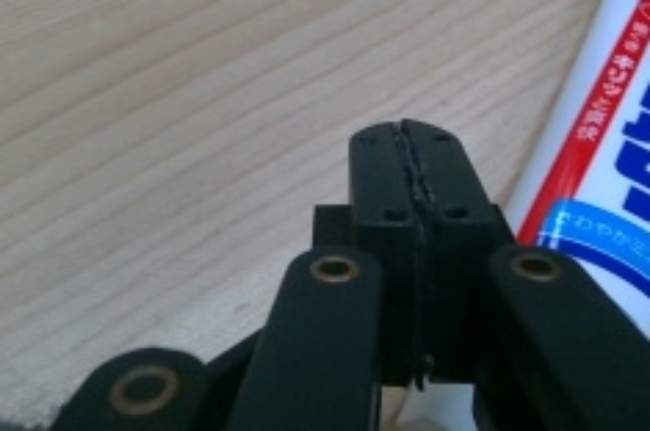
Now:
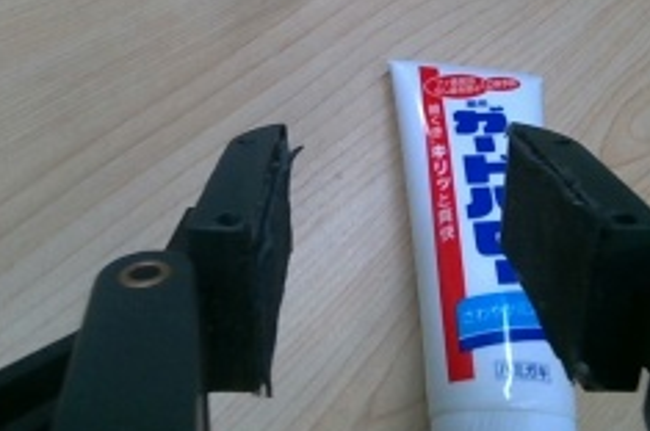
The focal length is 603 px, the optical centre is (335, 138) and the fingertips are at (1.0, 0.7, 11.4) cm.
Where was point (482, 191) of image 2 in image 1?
out of view
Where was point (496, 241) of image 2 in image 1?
[645, 172]
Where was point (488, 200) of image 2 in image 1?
out of view
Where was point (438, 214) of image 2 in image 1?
[587, 112]
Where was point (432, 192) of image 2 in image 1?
[593, 90]
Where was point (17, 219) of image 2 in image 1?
[49, 112]
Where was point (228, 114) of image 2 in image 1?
[314, 18]
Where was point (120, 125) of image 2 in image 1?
[182, 18]
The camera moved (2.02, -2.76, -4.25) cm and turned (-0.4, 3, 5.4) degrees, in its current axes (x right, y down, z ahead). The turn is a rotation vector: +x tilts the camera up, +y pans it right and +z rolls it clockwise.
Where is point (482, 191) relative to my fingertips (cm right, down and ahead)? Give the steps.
Match in image 1: out of view, so can't triangulate
Depth ≈ 19.1 cm
Right of the camera = (x - centre x) · depth / focal length = (482 - 335) · 19.1 / 603 = 4.7 cm
Down from the camera = (y - centre y) · depth / focal length = (191 - 138) · 19.1 / 603 = 1.7 cm
Offset = (right, down, depth) - fingertips = (4.7, 1.7, 19.1) - (1.0, 0.7, 11.4) = (3.7, 1.0, 7.7) cm
Would the fingertips close on that exact spot? no
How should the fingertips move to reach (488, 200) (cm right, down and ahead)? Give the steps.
Match in image 1: out of view, so can't triangulate
Depth ≈ 19.0 cm
Right of the camera = (x - centre x) · depth / focal length = (488 - 335) · 19.0 / 603 = 4.8 cm
Down from the camera = (y - centre y) · depth / focal length = (200 - 138) · 19.0 / 603 = 2.0 cm
Offset = (right, down, depth) - fingertips = (4.8, 2.0, 19.0) - (1.0, 0.7, 11.4) = (3.8, 1.3, 7.6) cm
Would the fingertips close on that exact spot? no
